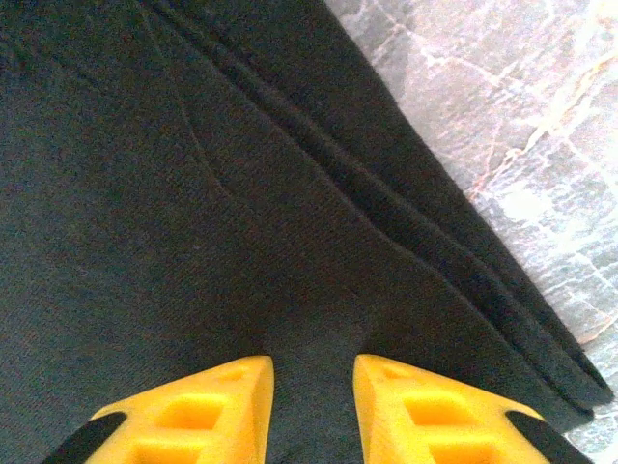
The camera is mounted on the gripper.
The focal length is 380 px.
The estimated depth of the spot at pixel (73, 149) from the camera is 0.08 m.
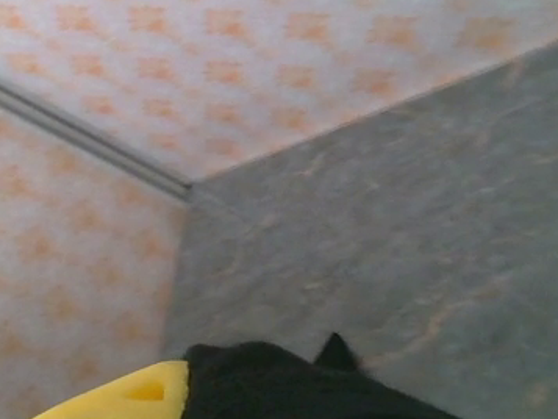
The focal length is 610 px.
The estimated depth of the spot at pixel (164, 13) from the camera is 0.68 m.
